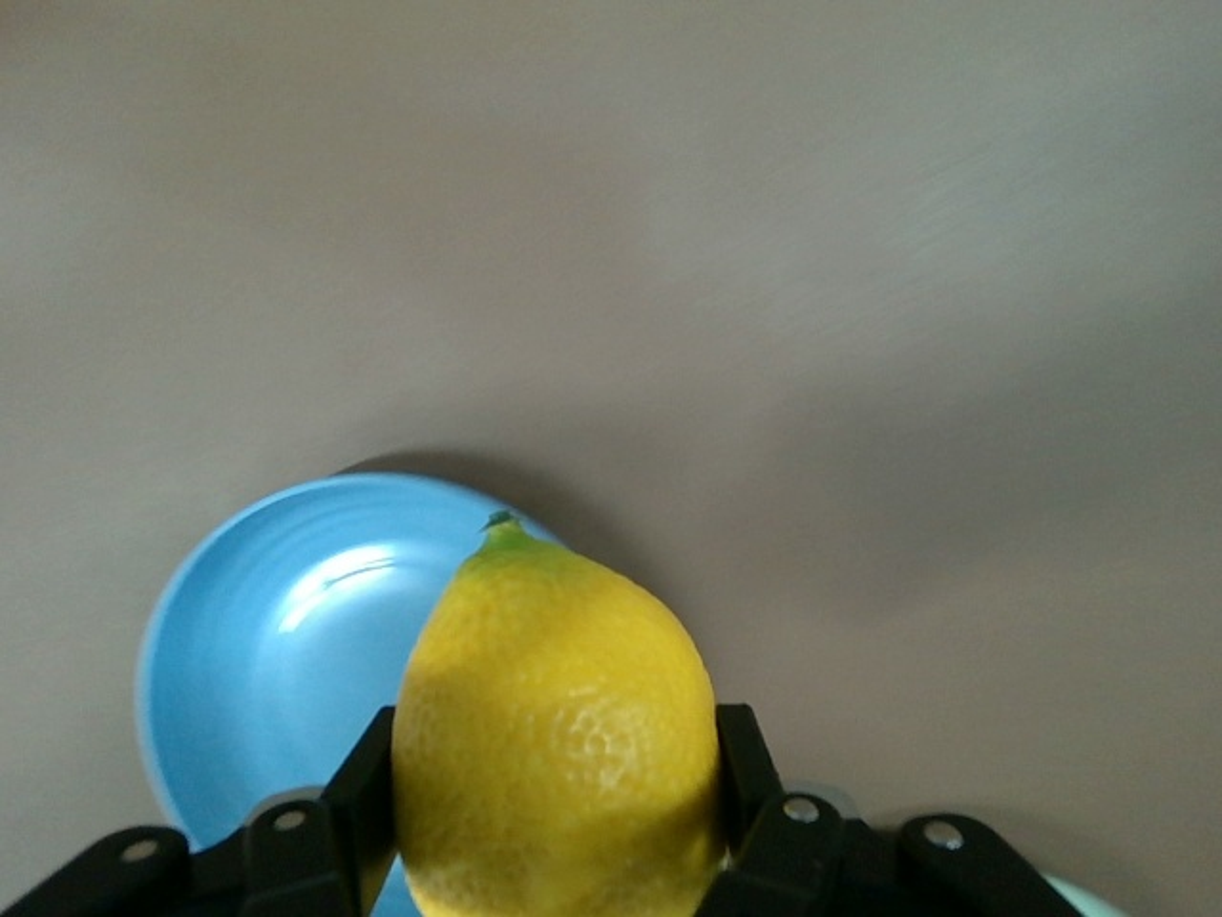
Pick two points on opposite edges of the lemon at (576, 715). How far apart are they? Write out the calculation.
Actual span ≈ 5.5 cm
Opposite edges: (396, 715), (713, 715)
Span in the image = 713 - 396 = 317 px
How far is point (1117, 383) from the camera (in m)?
0.251
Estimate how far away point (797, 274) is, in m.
0.255
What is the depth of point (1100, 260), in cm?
24.6
